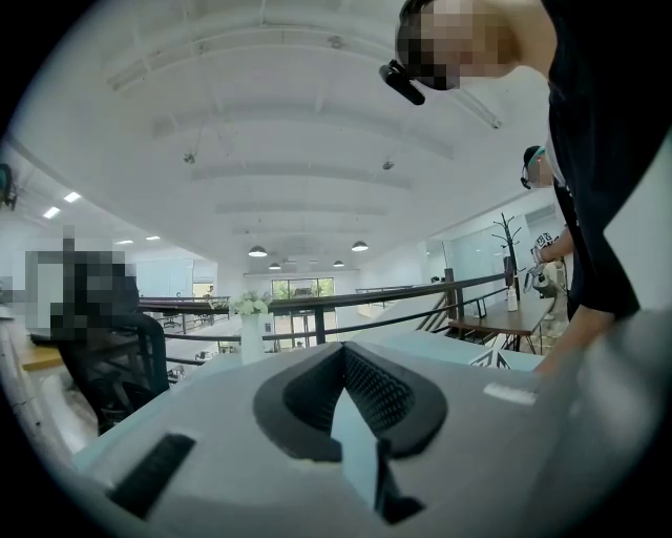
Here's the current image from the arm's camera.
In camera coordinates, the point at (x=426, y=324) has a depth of 3.18m.
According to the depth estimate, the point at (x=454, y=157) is 2.57m from the camera.
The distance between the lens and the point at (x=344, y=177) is 3.38m.
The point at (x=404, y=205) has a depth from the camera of 4.48m.
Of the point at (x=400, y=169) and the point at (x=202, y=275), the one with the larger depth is the point at (x=202, y=275).
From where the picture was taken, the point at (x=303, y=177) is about 3.27m away.
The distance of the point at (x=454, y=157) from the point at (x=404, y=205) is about 2.02m.
